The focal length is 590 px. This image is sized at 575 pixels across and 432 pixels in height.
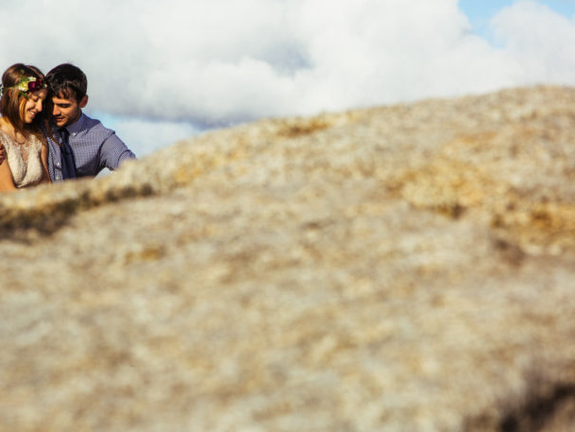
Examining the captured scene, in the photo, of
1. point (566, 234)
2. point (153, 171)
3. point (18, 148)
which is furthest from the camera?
point (18, 148)

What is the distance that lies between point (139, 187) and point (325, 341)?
420 cm

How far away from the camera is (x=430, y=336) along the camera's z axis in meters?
5.07

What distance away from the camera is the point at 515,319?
17.4 feet

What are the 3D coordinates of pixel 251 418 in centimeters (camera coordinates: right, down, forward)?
(-27, 152, 442)

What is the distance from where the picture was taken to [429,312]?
5.34 m

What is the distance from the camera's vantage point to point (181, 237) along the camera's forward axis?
667cm

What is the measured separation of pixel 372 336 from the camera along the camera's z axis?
5.12 meters

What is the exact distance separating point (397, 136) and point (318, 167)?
49.7 inches

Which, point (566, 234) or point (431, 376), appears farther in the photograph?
point (566, 234)

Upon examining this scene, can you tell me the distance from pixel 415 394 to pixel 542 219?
3.47 m

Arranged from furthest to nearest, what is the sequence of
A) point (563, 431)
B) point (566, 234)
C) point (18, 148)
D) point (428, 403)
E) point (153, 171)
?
1. point (18, 148)
2. point (153, 171)
3. point (566, 234)
4. point (563, 431)
5. point (428, 403)

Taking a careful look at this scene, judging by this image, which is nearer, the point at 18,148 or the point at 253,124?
the point at 253,124

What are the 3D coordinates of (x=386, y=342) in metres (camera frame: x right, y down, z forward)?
(0.85, 1.08, 5.03)

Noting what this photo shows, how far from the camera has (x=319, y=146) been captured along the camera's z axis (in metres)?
8.23

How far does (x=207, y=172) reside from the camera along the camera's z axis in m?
8.27

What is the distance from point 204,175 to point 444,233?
345 cm

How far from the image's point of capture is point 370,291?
568 centimetres

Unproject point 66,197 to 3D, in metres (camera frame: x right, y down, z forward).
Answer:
(-3.08, -0.26, 8.17)

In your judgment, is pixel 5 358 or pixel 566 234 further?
pixel 566 234

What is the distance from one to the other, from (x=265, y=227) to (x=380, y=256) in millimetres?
1371

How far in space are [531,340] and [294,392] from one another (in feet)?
7.13

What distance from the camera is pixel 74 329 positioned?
541cm
